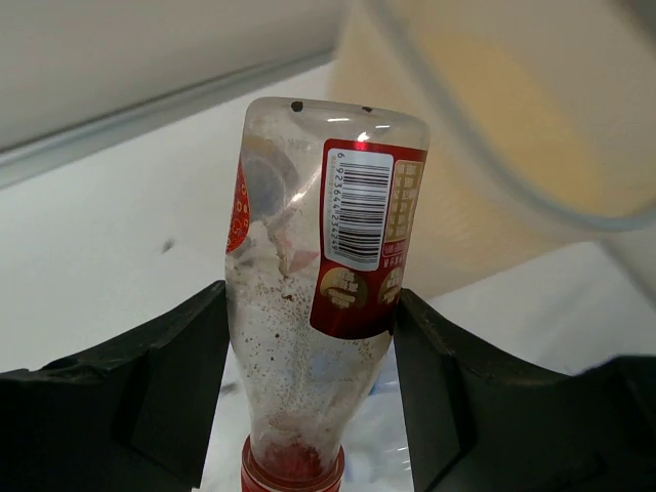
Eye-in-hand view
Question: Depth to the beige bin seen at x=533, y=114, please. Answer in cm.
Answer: 39.6 cm

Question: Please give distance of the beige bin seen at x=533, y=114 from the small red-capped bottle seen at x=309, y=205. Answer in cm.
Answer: 37.8 cm

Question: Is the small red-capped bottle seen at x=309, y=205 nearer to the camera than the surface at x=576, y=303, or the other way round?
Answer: the small red-capped bottle seen at x=309, y=205

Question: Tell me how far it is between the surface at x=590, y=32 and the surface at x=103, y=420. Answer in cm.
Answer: 42.8 cm

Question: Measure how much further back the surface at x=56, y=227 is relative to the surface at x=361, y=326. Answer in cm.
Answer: 31.4 cm

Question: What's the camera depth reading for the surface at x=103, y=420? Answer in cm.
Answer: 6.5 cm

